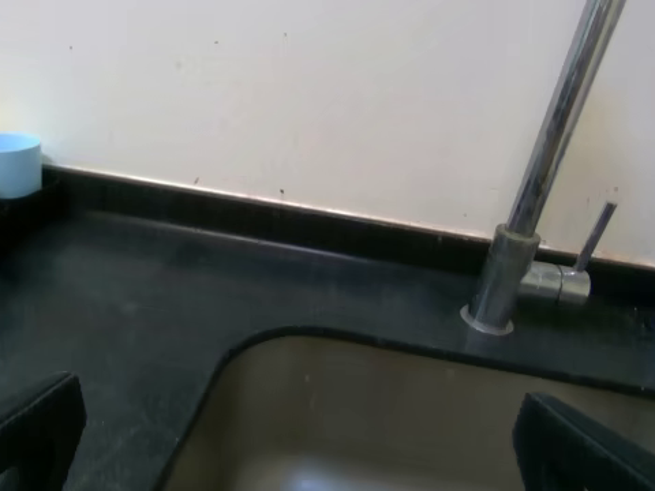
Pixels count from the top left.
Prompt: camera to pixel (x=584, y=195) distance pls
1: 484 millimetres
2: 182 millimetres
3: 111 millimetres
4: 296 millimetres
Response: 1

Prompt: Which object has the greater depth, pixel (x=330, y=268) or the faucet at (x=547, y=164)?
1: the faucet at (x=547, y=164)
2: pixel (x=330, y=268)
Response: 2

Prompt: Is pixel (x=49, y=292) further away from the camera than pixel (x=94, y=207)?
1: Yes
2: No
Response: 2

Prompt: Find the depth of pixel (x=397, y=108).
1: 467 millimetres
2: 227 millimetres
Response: 1

